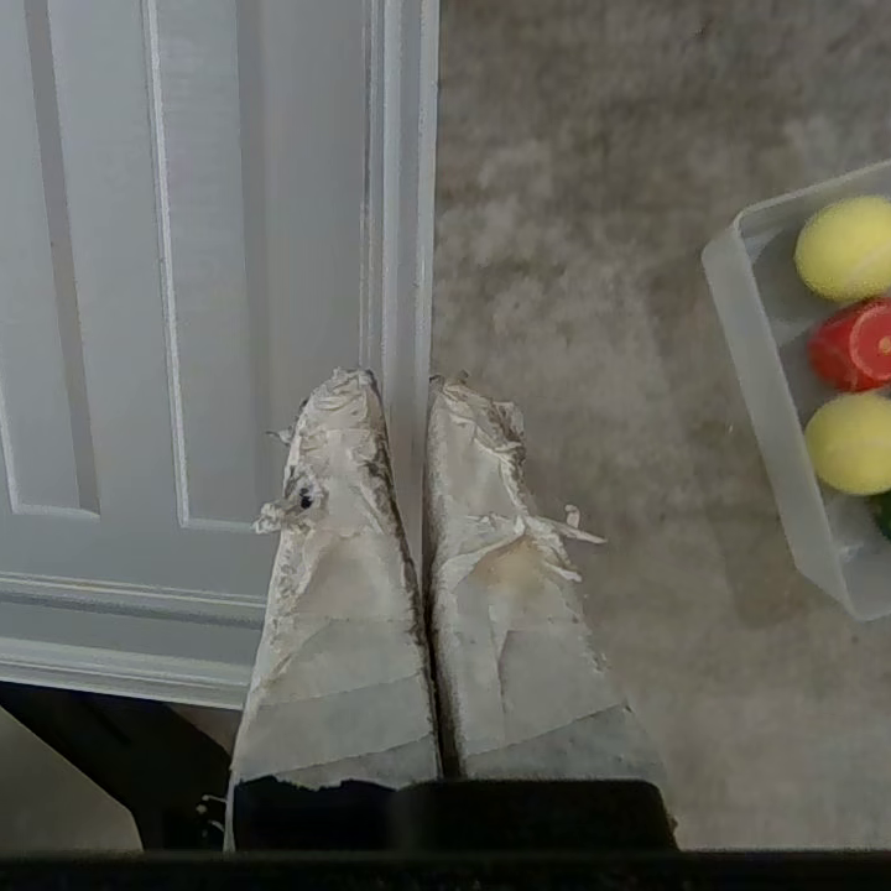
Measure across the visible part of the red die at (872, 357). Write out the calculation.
Real span ≈ 5.5 cm
Edge pixels: (847, 308), (887, 387)
Span in pixels = √((887 - 847)² + (387 - 308)²) = 89 px
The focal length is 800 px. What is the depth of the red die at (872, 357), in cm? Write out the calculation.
Depth = focal length · real span / span in pixels = 800 · 5.5 / 89 = 49.4 cm
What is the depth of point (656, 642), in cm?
56.9
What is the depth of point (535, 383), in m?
0.562
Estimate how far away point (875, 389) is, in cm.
52.7
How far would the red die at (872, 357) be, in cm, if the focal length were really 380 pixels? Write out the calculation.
Depth = focal length · real span / span in pixels = 380 · 5.5 / 89 = 23.5 cm
